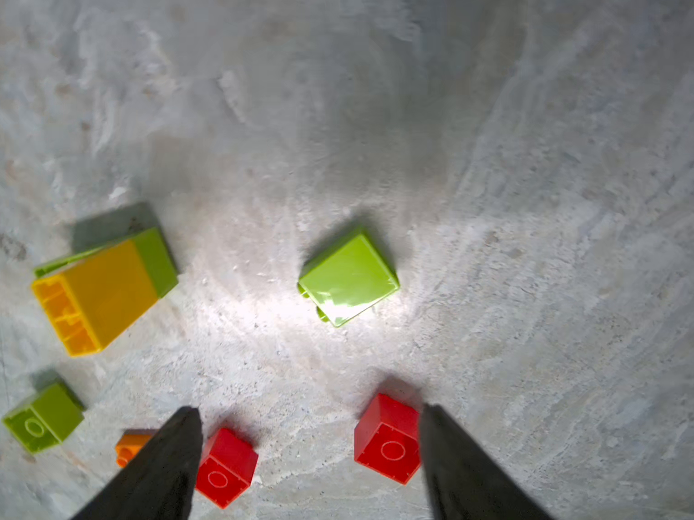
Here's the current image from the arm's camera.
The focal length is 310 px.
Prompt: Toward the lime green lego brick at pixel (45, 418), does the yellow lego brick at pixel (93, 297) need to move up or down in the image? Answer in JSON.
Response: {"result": "down"}

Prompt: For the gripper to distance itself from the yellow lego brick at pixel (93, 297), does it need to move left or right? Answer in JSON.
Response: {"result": "right"}

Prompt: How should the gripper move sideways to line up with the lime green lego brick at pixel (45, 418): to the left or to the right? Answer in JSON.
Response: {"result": "left"}

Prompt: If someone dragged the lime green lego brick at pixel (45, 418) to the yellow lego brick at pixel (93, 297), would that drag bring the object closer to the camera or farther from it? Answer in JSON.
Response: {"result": "closer"}

